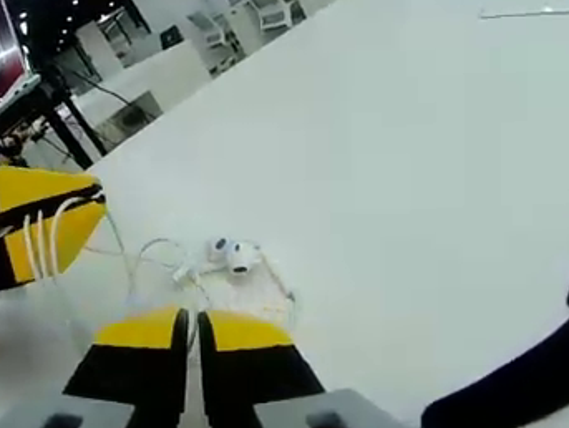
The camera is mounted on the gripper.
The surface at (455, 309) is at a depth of 11.4 cm.
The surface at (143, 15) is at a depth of 406.1 cm.
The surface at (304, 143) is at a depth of 25.4 cm.
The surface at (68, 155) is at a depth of 157.2 cm.
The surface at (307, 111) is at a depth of 29.5 cm.
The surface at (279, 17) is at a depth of 283.0 cm.
